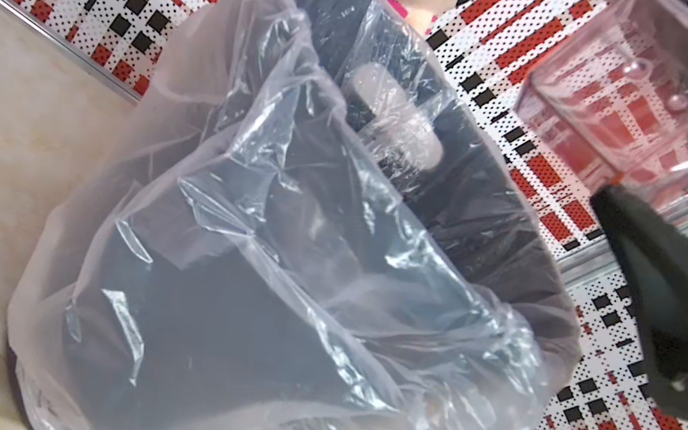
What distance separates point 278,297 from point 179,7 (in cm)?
50.0

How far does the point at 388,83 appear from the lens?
1.139 feet

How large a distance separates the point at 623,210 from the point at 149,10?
1.731ft

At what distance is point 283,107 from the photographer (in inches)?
6.27

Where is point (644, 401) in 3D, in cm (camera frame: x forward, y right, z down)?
(82.5, 40.0, 24.8)

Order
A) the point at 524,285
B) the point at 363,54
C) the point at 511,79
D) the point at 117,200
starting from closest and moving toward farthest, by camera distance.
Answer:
the point at 117,200 → the point at 524,285 → the point at 363,54 → the point at 511,79

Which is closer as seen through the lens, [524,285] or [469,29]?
[524,285]

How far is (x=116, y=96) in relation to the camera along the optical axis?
0.541 metres

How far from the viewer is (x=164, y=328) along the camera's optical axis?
0.546ft

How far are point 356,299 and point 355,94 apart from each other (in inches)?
7.85

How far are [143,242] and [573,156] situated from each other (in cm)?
15.6

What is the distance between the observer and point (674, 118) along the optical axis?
0.198 meters

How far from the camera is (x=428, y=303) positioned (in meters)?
0.170

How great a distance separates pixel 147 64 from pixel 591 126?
537 mm

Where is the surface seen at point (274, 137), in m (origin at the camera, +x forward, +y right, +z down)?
(0.160, -0.023, -0.023)

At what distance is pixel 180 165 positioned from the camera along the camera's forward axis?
0.159 meters

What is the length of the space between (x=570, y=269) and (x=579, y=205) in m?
0.118

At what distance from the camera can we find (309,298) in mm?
167

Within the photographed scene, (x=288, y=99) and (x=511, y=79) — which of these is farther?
(x=511, y=79)

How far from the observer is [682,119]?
0.647 ft

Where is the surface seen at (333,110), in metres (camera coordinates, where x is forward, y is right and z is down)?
(0.162, -0.005, -0.030)

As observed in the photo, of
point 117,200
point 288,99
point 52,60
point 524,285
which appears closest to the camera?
point 288,99

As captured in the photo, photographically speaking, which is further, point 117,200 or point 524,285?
point 524,285
